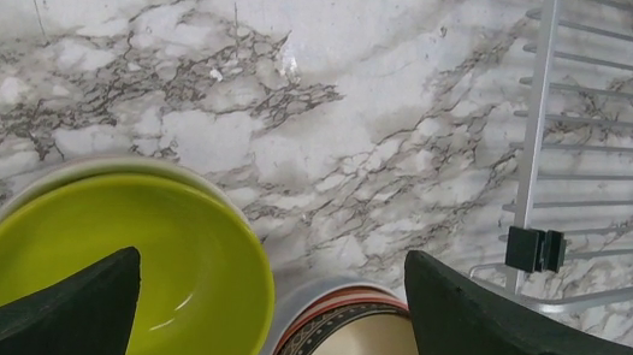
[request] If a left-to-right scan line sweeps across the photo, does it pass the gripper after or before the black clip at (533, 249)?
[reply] before
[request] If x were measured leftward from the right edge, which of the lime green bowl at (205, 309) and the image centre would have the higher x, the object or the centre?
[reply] the object
